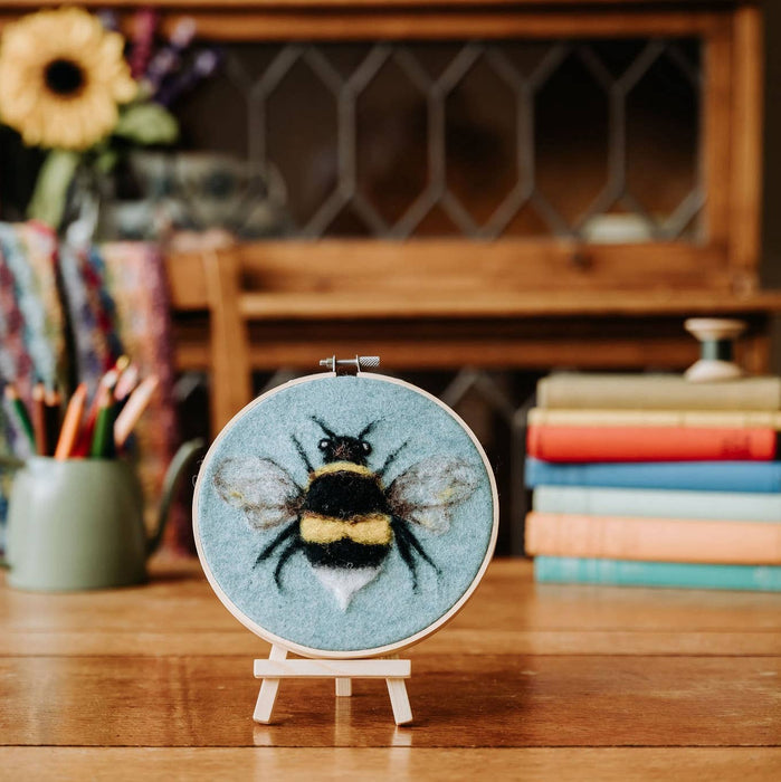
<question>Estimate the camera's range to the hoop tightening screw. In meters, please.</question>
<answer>0.757</answer>
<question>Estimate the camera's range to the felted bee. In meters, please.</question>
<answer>0.725</answer>
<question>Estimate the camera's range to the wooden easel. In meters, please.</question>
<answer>0.720</answer>
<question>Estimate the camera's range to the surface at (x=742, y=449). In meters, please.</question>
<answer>1.031</answer>
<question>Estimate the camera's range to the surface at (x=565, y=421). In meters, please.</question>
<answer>1.057</answer>
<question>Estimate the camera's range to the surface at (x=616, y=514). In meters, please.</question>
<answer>1.032</answer>
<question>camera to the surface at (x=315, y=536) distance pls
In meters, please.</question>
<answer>0.725</answer>
